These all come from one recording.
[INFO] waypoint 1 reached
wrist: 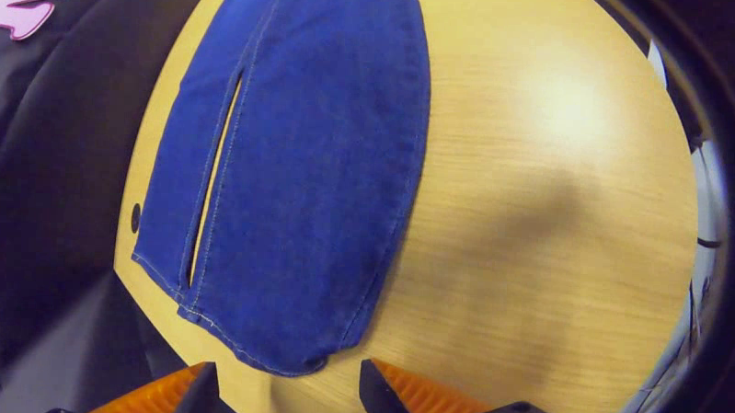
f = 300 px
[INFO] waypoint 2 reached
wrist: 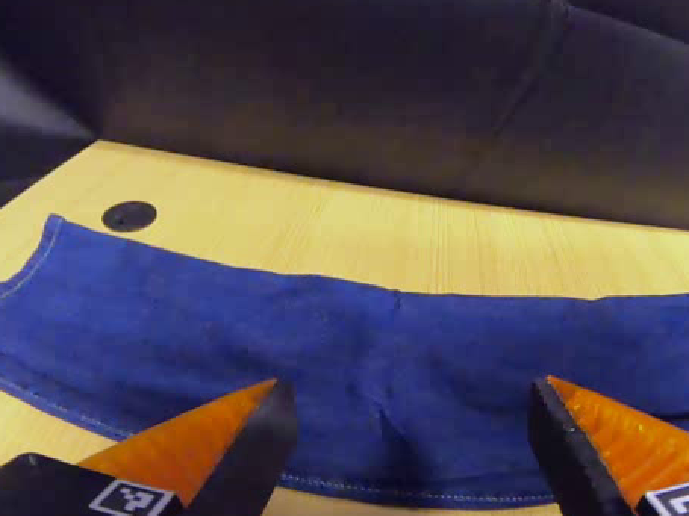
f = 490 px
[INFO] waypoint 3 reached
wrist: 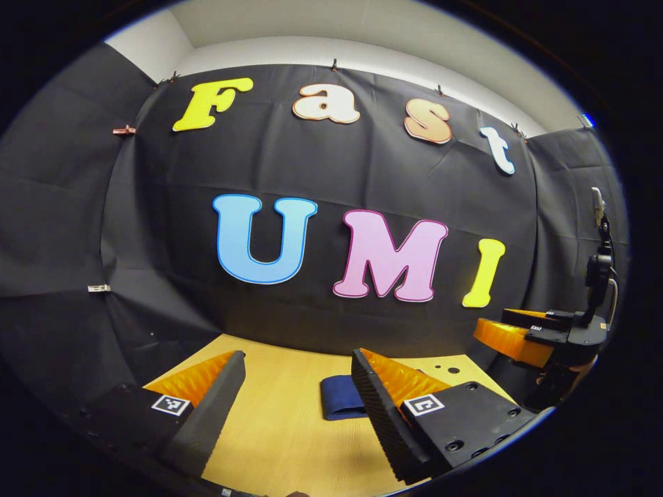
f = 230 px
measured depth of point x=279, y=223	67.5 cm.
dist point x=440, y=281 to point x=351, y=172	53.2 cm.
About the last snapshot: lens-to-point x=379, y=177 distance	66.5 cm.
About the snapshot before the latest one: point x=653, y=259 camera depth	38.0 cm.
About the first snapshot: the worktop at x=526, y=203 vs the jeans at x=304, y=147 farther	The jeans.
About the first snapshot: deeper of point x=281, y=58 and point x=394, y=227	Point x=281, y=58.
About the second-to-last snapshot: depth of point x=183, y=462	10.7 cm.
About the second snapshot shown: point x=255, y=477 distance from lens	12.1 cm.
